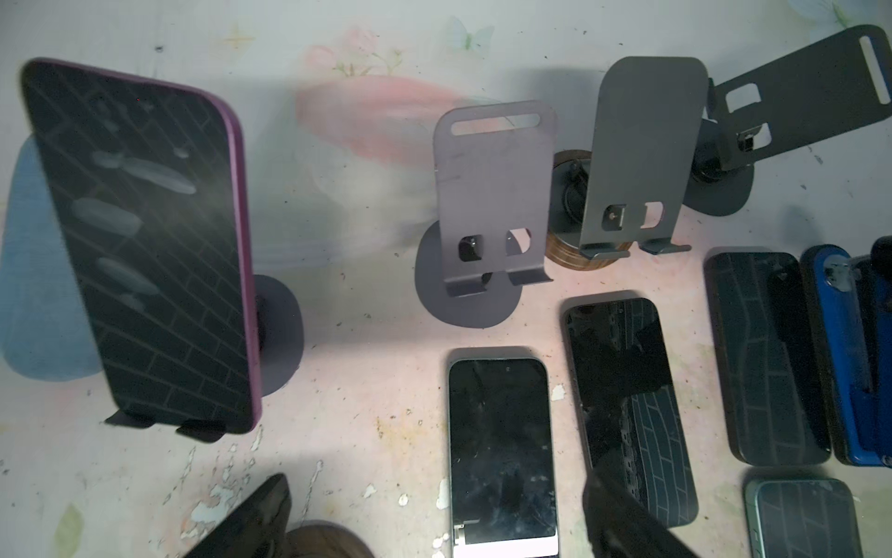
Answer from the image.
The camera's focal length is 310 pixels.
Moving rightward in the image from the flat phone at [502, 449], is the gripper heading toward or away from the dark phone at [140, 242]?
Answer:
Away from.
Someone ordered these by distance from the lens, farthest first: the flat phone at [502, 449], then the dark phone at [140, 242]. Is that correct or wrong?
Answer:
Correct.
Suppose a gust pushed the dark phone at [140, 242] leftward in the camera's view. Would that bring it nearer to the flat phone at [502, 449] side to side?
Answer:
No.
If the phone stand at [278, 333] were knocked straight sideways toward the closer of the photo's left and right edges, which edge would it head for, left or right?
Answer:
Left.
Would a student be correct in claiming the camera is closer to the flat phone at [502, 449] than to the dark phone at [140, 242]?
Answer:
No.
